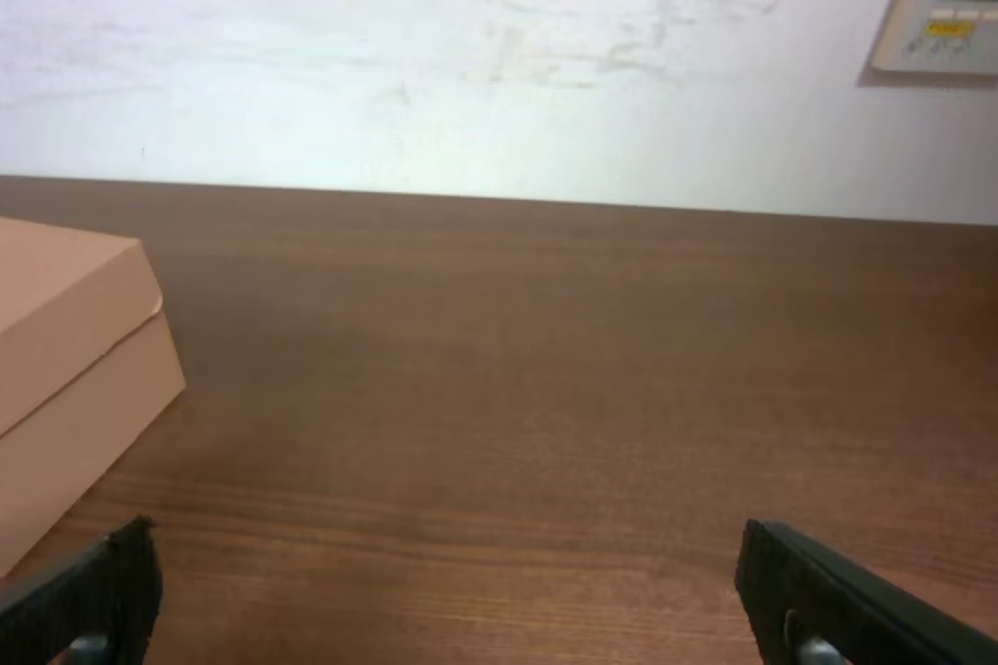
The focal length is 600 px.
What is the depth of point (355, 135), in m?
0.586
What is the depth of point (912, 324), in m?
0.450
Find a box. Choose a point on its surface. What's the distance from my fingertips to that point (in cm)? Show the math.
Where the fingertips would meet: at (453, 550), depth: about 9.5 cm
Box: at (26, 370), depth: about 25.1 cm
Forward = object depth - fingertip depth = 25.1 - 9.5 = 15.6 cm
Right of the fingertips: about -18.1 cm
Down from the fingertips: about -1.8 cm
Total distance = sqrt(forward^2 + right^2 + down^2) = sqrt(15.6^2 + (-18.1)^2 + (-1.8)^2) = 24.0 cm
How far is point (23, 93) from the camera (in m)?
0.577
